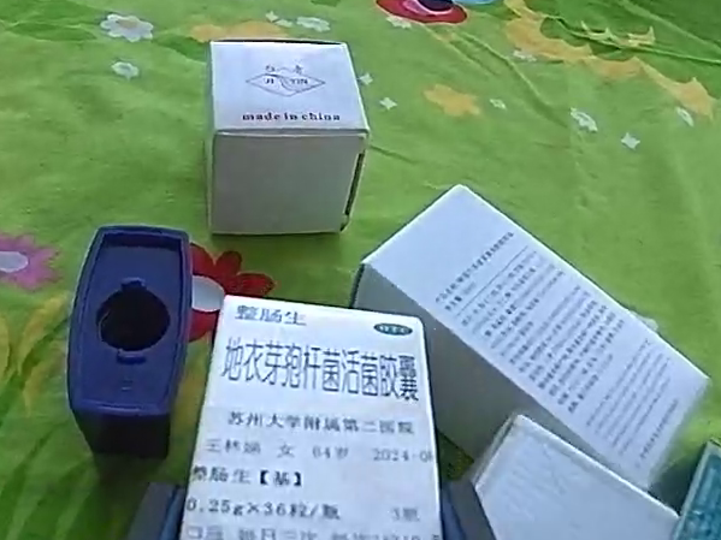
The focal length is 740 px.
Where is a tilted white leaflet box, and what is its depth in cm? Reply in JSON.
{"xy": [525, 342], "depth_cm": 16.1}
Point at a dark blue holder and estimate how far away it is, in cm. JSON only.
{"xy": [128, 360], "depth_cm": 15.9}
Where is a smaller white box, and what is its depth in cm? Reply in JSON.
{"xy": [573, 522], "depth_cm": 13.6}
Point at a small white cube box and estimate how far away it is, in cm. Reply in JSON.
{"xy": [287, 137], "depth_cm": 18.3}
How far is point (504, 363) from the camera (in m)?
0.157
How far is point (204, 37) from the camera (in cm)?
26.3
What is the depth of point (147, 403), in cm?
15.3
